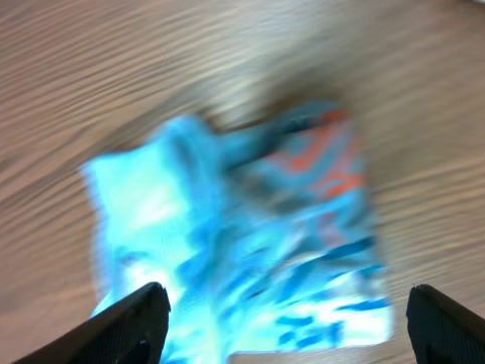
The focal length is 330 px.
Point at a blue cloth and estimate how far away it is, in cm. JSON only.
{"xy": [234, 213], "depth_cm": 23.8}
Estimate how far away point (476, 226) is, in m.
0.260
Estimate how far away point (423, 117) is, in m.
0.234
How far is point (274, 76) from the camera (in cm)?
22.8
